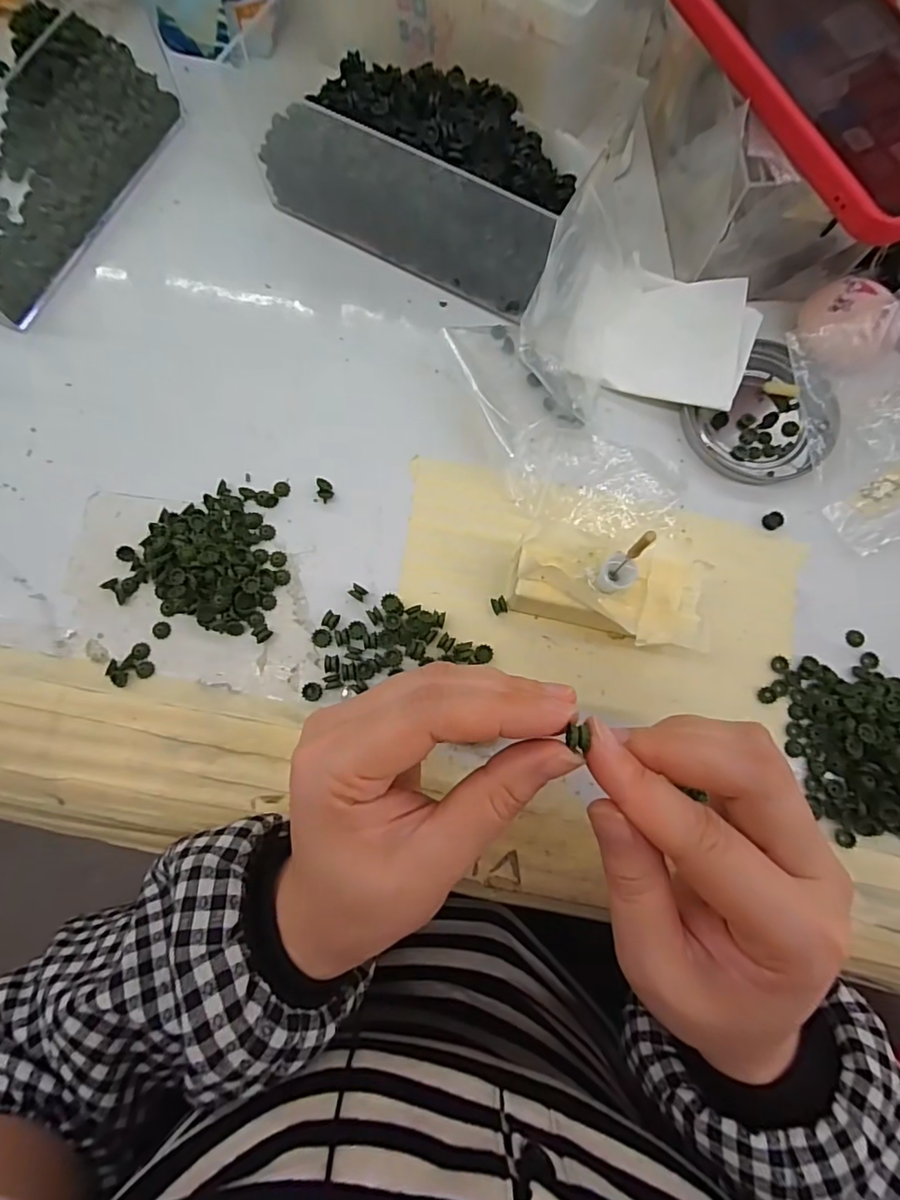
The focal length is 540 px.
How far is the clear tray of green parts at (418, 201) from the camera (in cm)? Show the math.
Edges: (274, 115), (550, 245)
Actual span ≈ 16.1 cm
Apparent span = sqrt((550 - 274)^2 + (245 - 115)^2) = 305 px
Distance = focal length * actual span / apparent span = 540 * 16.1 / 305 = 28.5 cm
